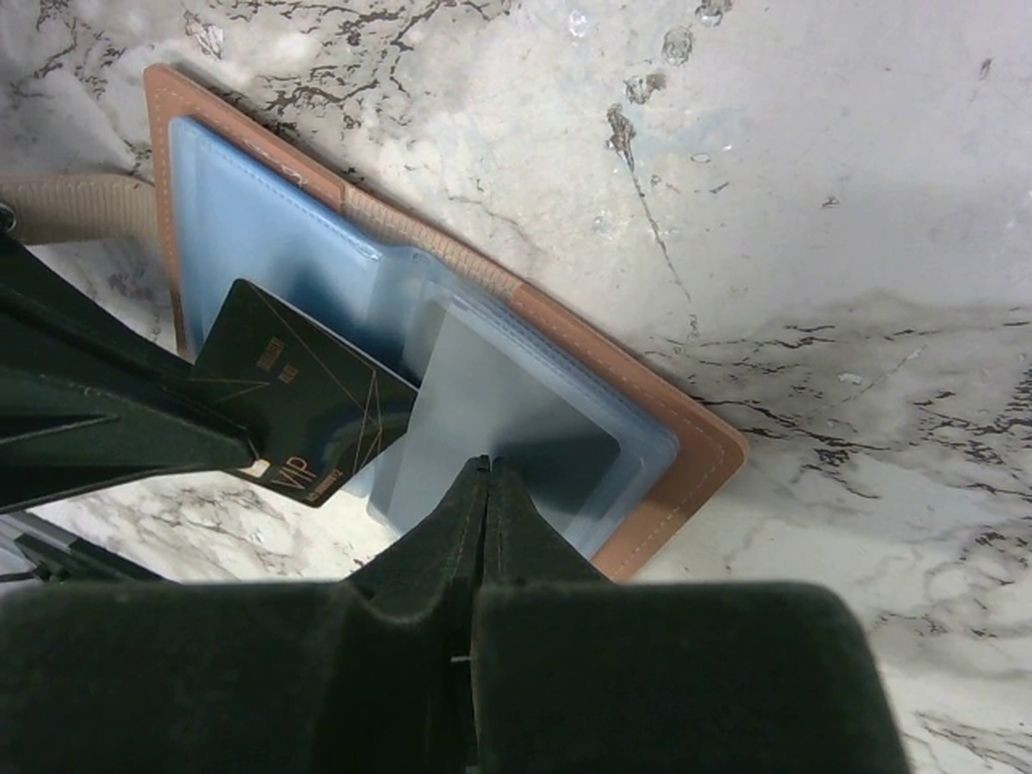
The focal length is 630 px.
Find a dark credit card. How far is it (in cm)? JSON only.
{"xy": [320, 407], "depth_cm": 16.6}
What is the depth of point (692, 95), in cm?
9.8
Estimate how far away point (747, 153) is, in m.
0.099
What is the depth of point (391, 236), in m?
0.139
